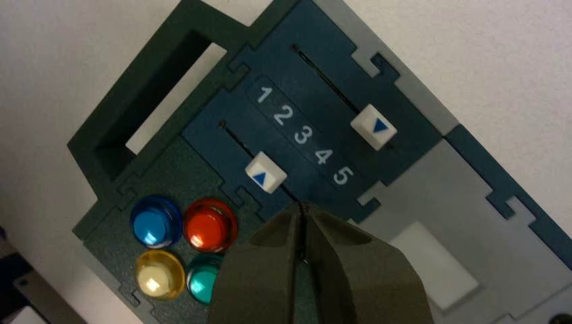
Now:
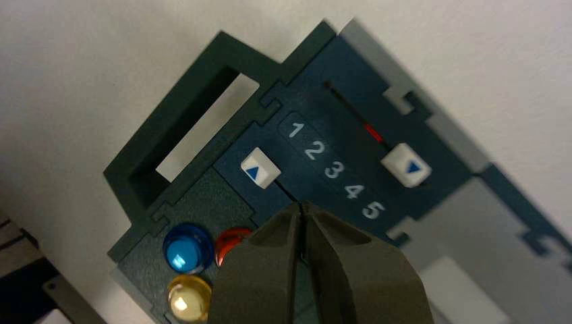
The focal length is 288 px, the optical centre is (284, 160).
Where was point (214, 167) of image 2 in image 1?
[182, 136]
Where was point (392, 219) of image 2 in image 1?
[363, 185]
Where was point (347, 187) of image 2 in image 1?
[316, 153]
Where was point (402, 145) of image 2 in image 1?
[369, 106]
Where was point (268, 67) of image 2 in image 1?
[235, 30]
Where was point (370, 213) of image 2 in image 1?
[340, 179]
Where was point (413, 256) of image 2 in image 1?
[384, 222]
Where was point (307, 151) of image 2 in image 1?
[276, 116]
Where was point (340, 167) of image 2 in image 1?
[309, 131]
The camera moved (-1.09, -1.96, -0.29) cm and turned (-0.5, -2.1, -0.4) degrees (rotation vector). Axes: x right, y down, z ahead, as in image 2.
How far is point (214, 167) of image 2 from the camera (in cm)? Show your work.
In image 1: (182, 136)
Lens distortion: small
Without the rotation = (182, 136) rotated by (0.5, 2.1, 0.4) degrees = (194, 133)
Parallax in y = 133 - 167 = -34 px
Pixels from centre = 133 - 160 = -27 px
Depth = (focal length * move down - pixels from centre * move ahead) / parallax = (288 * (-1.96) - (-27) * (-0.29)) / (-34) = (-564.48 - 7.83) / (-34) = -572.31 / (-34) = 16.8 cm
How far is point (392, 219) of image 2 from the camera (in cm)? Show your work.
In image 1: (363, 185)
Lens distortion: small
Without the rotation = (363, 185) rotated by (0.5, 2.1, 0.4) degrees = (374, 183)
Parallax in y = 183 - 219 = -36 px
Pixels from centre = 183 - 160 = 23 px
Depth = (focal length * move down - pixels from centre * move ahead) / parallax = (288 * (-1.96) - 23 * (-0.29)) / (-36) = (-564.48 - (-6.67)) / (-36) = -557.81 / (-36) = 15.5 cm
